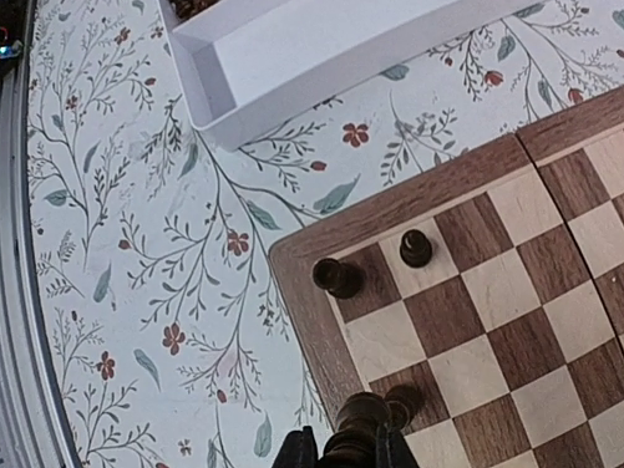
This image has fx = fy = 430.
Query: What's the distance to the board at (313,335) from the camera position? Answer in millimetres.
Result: 203 mm
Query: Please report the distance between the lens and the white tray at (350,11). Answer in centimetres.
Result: 27.0 cm
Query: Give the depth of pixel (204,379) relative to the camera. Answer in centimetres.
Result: 24.0 cm
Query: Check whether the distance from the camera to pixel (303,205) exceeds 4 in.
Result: Yes
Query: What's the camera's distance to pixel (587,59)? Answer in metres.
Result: 0.216 m
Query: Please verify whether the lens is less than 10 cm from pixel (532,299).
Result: No
